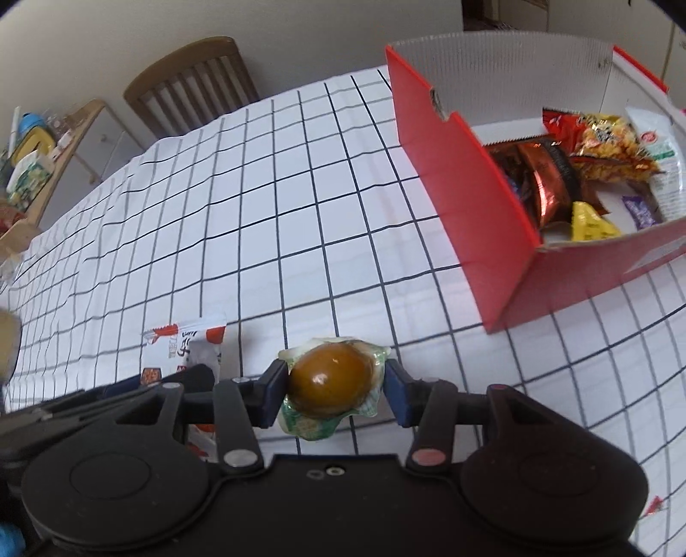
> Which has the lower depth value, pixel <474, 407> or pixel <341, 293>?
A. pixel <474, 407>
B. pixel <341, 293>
A. pixel <474, 407>
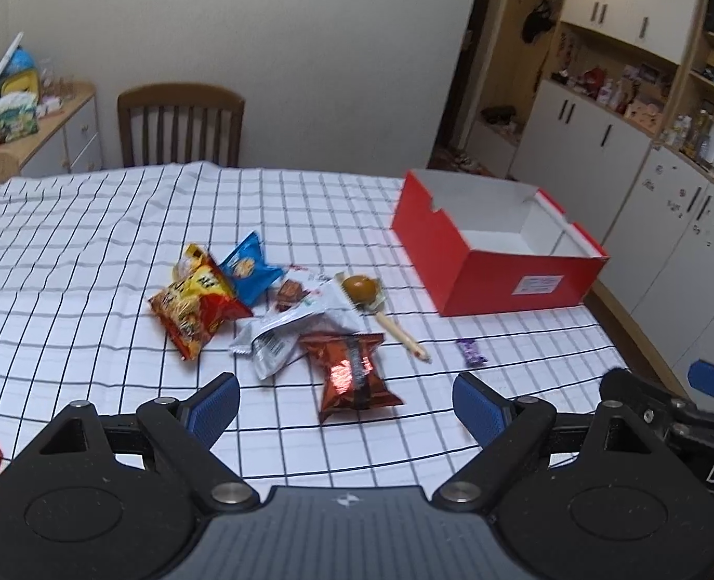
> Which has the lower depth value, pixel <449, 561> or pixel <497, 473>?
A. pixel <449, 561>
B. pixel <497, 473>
A. pixel <449, 561>
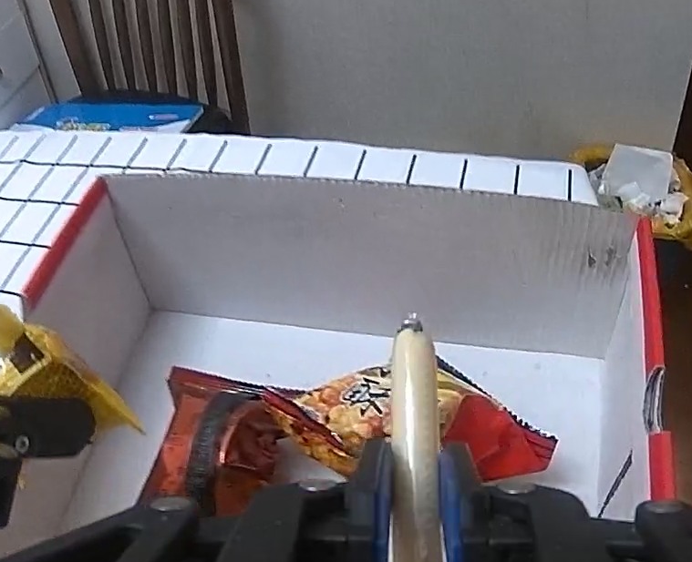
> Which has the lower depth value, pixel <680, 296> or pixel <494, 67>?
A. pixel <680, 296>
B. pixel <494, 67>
B. pixel <494, 67>
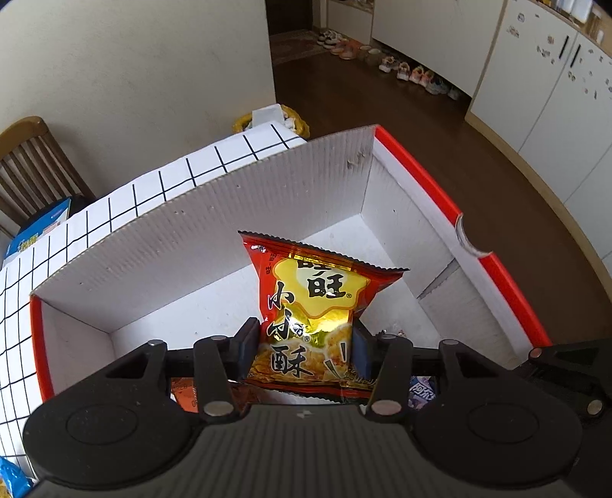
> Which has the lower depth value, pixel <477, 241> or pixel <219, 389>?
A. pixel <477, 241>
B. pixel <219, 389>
B. pixel <219, 389>
